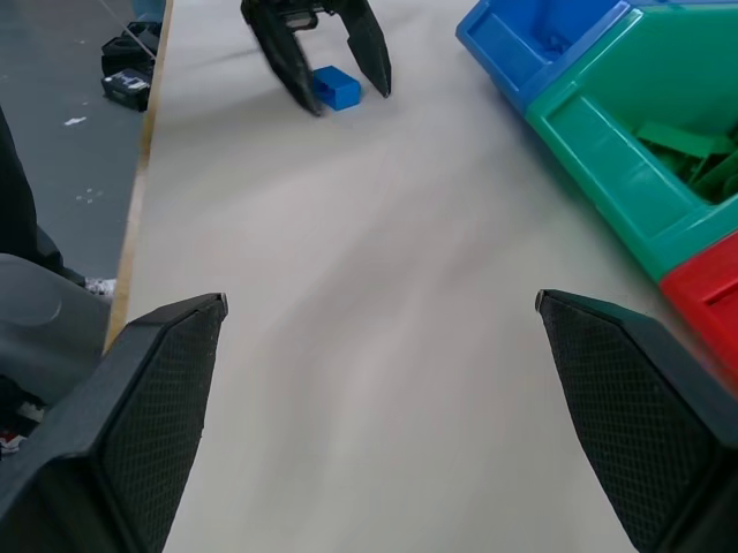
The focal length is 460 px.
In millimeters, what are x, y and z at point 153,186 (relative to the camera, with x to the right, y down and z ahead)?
(-115, -49, 252)

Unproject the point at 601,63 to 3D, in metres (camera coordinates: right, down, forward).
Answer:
(0.119, -0.105, 0.225)

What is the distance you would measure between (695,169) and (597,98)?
60mm

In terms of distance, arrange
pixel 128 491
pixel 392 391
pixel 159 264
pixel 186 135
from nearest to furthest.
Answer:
pixel 128 491, pixel 392 391, pixel 159 264, pixel 186 135

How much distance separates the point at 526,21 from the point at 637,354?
0.325 metres

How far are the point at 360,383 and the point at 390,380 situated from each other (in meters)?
0.011

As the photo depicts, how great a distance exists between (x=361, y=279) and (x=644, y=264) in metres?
0.120

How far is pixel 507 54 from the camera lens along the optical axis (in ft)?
0.921

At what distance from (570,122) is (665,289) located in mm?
100

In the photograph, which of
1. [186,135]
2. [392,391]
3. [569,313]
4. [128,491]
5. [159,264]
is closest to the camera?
[128,491]

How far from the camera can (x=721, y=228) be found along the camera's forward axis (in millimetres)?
165

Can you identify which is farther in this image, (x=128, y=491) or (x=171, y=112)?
(x=171, y=112)

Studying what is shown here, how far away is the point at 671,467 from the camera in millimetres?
61

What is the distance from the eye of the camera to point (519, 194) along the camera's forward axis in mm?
252

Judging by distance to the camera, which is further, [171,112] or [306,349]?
[171,112]

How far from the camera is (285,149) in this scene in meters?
0.285

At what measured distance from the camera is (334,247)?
22.6 centimetres

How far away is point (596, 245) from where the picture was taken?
0.222m

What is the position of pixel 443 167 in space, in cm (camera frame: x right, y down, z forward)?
(4.9, -6.4, 27.2)

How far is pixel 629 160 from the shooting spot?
20.1cm

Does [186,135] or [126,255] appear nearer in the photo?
[126,255]

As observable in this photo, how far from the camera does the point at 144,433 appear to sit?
0.209ft

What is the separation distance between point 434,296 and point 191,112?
221mm
